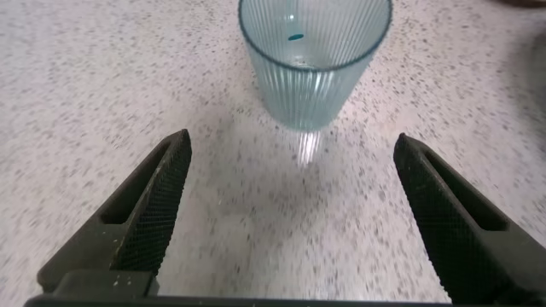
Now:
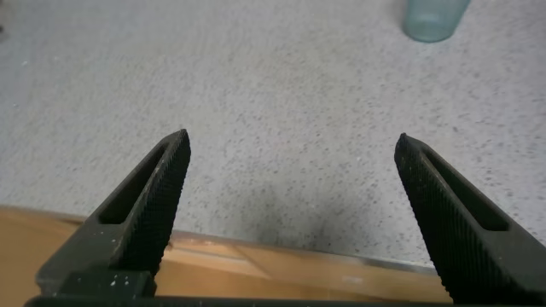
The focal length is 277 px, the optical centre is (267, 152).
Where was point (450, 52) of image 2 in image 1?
[340, 147]
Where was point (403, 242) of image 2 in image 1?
out of view
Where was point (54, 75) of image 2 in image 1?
out of view
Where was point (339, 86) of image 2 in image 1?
[181, 250]
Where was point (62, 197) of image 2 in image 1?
out of view
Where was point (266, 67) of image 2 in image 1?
[52, 222]
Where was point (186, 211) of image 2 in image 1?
out of view
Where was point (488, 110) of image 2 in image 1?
[405, 265]
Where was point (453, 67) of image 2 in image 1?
[348, 181]
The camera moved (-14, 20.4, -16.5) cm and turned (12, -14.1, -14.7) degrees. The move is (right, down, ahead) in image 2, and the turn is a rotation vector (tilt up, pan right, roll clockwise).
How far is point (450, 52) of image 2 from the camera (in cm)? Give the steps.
Same point in image 1: (340, 147)
Lens distortion: small
Without the rotation = (340, 147) rotated by (-12, 14.1, 14.7) degrees = (413, 239)
Shift in y = 239 − 52 = 187 px
Pixels from centre = 239 − 152 = 87 px
Depth = (focal length × move down − pixels from centre × move ahead) / shift = (277 × 20.4 − 87 × (-16.5)) / 187 = (5650.8 − (-1435.5)) / 187 = 7086.3 / 187 = 37.9 cm
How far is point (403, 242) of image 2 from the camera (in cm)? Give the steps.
Same point in image 1: out of view, so can't triangulate
Depth by eye ≈ 26.6 cm
